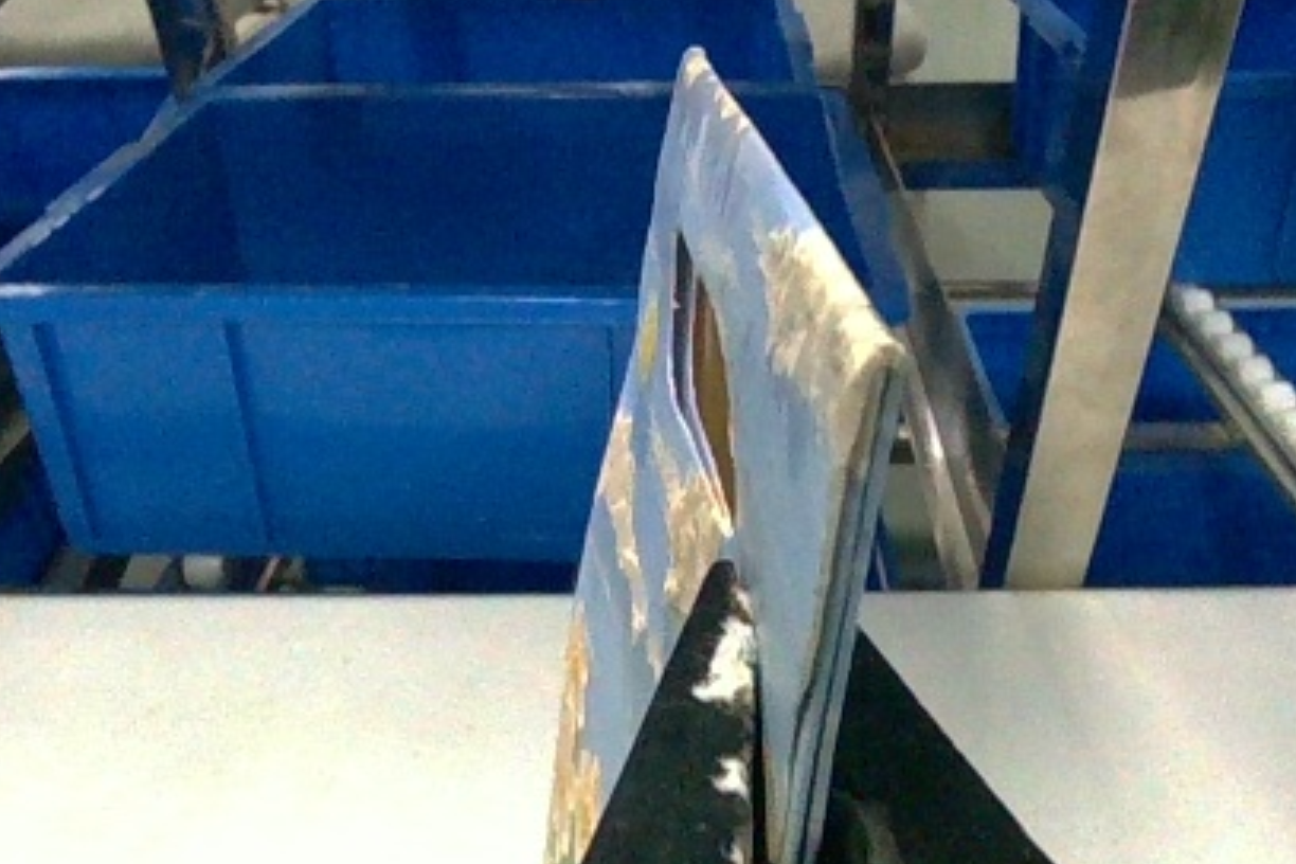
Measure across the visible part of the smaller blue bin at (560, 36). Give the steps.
Physical span ≈ 47.0 cm
Opposite edges: (258, 36), (808, 36)
Apparent span = 808 - 258 = 550 px
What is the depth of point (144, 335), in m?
0.631
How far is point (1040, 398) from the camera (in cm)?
53.3
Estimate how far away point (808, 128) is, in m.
0.894
